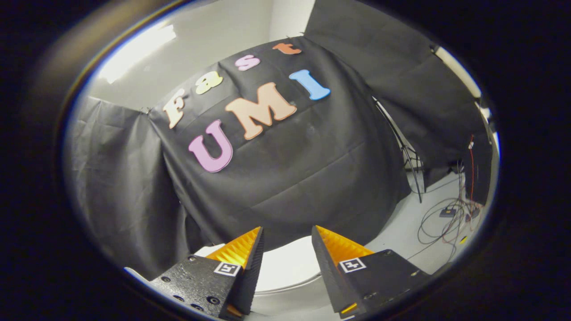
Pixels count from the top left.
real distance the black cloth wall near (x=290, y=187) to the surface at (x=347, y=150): 35.9cm.
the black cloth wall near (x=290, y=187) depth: 69.8cm.
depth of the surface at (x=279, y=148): 72.0cm.
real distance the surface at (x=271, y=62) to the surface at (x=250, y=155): 77.3cm.
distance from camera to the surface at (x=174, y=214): 53.9cm.
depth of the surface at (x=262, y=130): 73.1cm.
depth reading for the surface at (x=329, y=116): 71.7cm.
